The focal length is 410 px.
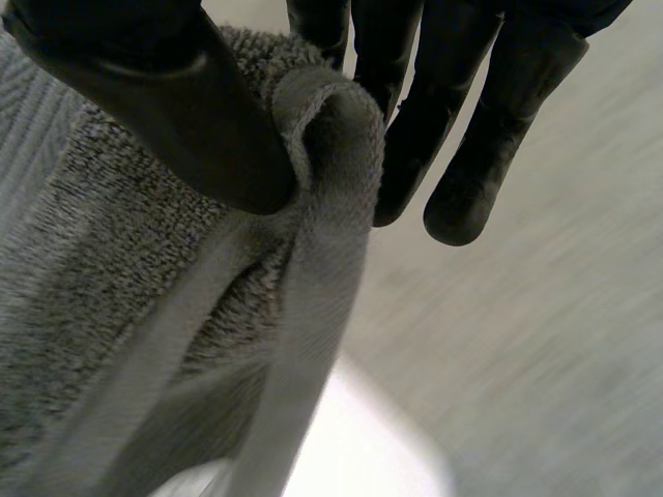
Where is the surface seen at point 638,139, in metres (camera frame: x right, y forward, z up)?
(0.405, 0.527, 0.138)

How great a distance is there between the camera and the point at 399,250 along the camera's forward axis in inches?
23.93

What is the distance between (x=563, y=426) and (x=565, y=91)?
1.537ft

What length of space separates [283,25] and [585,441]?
754mm

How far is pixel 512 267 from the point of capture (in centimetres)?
57.6

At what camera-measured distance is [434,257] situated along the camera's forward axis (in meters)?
0.598

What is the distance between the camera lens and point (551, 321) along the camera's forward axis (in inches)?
22.52

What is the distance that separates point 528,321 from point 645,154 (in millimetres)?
266

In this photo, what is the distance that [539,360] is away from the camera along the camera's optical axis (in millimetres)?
581

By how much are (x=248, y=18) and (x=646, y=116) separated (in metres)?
0.574

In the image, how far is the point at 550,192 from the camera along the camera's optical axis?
556mm

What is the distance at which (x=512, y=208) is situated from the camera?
0.569 metres

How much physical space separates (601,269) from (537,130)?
0.209 metres

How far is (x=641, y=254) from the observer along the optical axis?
0.539m

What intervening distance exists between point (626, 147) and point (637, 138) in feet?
0.055

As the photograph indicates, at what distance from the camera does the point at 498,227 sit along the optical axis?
575 millimetres

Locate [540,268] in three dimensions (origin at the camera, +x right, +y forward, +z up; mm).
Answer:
(297, 569, -33)

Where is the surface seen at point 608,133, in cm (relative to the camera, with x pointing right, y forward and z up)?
(37.1, 53.3, 14.8)
